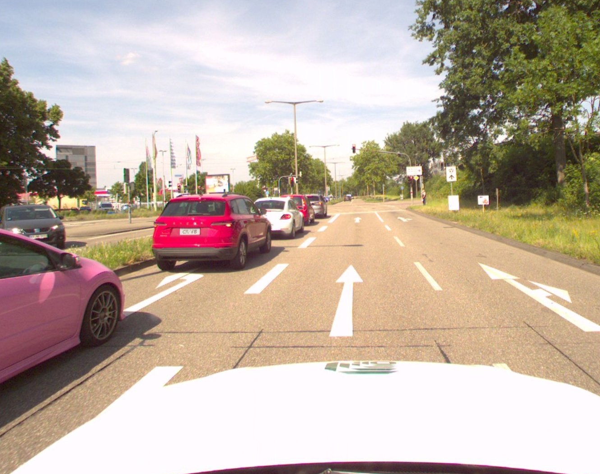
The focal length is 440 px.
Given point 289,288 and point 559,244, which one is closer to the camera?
point 289,288

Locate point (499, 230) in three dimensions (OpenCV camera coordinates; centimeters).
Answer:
(673, -21, 1396)

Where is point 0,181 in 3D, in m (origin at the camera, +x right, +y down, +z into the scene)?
(-38.16, -7.42, 62.09)

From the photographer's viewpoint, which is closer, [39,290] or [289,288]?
[39,290]

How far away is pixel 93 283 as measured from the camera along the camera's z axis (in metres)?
4.84

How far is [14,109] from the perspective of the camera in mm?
59009

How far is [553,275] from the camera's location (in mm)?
7443

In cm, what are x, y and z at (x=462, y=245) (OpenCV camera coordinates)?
(480, 25, 1233)

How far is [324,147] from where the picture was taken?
75.3m

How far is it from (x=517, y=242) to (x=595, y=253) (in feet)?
11.6

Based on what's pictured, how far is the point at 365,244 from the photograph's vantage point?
1340 cm

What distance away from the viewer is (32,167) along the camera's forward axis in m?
67.1

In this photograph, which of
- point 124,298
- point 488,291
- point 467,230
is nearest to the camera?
point 124,298

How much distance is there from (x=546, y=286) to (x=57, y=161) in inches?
3023

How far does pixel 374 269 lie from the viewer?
29.2 feet

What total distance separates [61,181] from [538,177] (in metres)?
69.8

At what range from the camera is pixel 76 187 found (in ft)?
236

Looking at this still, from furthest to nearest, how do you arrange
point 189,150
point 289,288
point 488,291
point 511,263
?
1. point 189,150
2. point 511,263
3. point 289,288
4. point 488,291

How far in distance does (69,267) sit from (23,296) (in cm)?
48

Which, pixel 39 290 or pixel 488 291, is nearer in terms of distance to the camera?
pixel 39 290

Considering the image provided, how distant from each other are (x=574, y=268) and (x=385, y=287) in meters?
4.02

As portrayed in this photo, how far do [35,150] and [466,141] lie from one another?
191 ft

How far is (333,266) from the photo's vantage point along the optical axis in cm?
950
